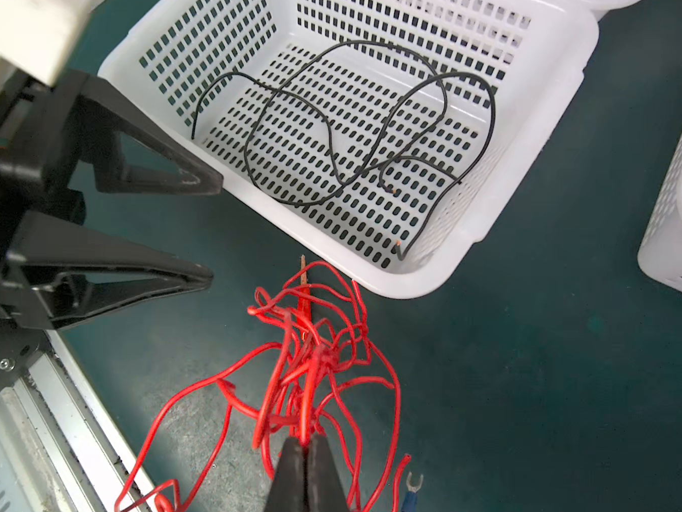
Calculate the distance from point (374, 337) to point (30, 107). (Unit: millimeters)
Around 269 mm
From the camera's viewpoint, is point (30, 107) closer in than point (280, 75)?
Yes
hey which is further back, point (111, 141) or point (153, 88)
Point (153, 88)
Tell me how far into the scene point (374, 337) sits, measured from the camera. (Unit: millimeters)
Around 303 mm
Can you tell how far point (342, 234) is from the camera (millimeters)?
Around 337 mm
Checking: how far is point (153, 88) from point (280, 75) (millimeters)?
Around 148 mm
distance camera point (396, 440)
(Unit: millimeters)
Around 273 mm
